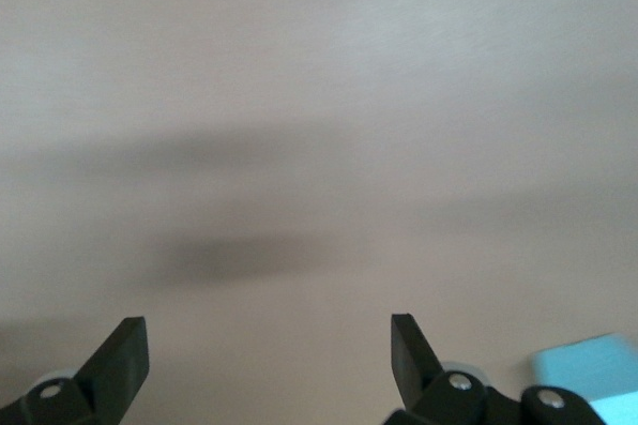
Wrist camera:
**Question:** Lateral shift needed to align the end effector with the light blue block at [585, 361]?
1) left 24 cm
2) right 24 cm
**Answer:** 2

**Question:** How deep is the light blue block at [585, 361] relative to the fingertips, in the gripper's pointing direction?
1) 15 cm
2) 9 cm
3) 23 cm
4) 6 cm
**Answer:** 1

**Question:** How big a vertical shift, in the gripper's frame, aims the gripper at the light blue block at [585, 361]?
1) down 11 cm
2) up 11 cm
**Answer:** 1

